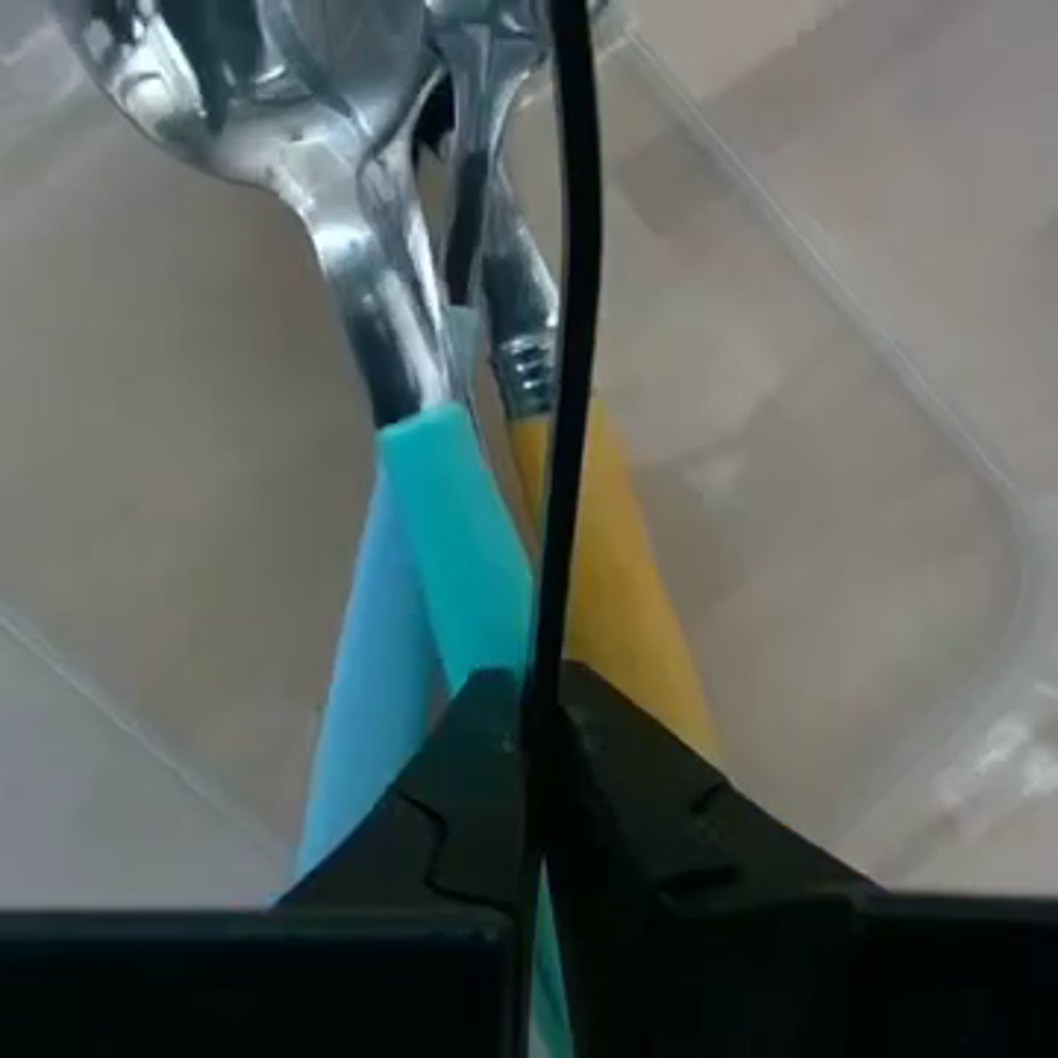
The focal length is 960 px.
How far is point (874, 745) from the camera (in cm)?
15.2
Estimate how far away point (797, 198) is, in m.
0.138
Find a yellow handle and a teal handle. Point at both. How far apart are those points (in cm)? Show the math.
Yellow handle: pixel (627, 642), depth ≈ 12.0 cm
Teal handle: pixel (456, 518), depth ≈ 10.9 cm
Offset in the image plane ≈ 2.7 cm
Depth offset = 12.0 − 10.9 = 1.1 cm
Straight-line distance = √(offset in the image plane² + depth offset²) = √(2.7² + 1.1²) = 2.9 cm
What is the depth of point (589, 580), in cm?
11.9
